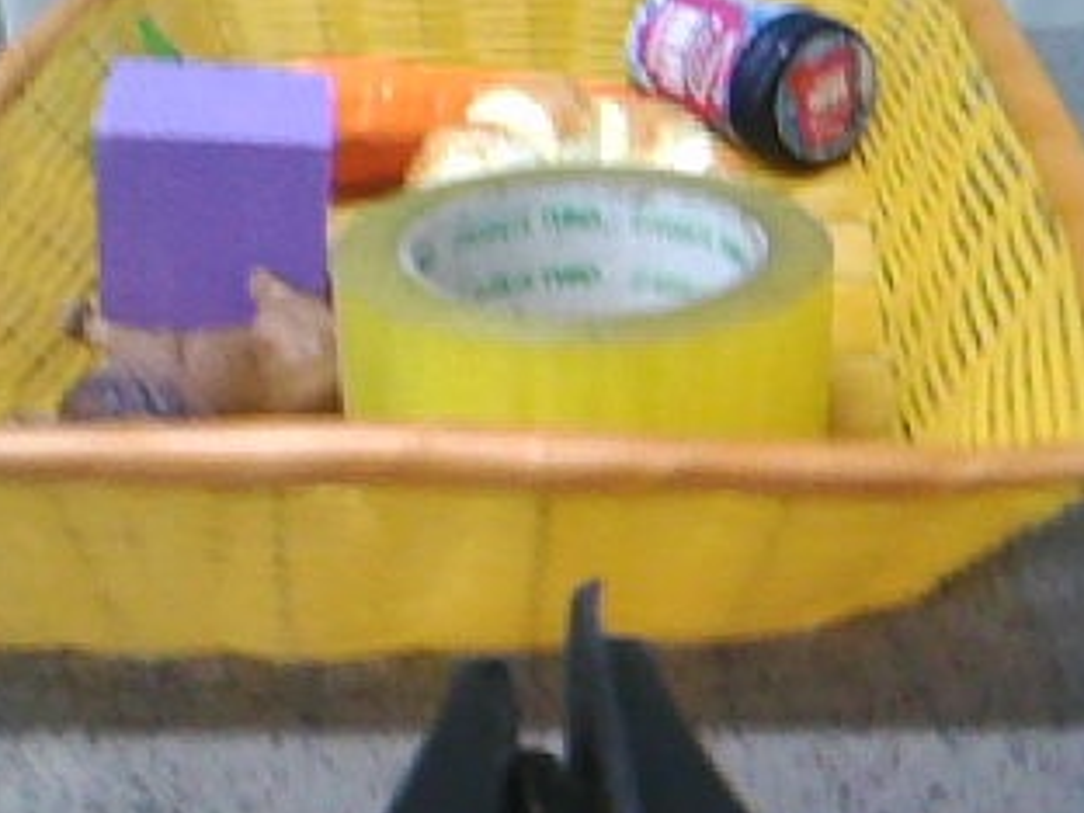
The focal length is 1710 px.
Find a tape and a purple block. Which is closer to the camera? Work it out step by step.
Tape: pixel (679, 310), depth ≈ 34.3 cm
Purple block: pixel (213, 154), depth ≈ 43.6 cm
Depths: 34.3 < 43.6
Closer to the camera: tape
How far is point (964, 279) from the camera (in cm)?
40.4
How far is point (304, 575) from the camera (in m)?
0.312
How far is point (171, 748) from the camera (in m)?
0.315
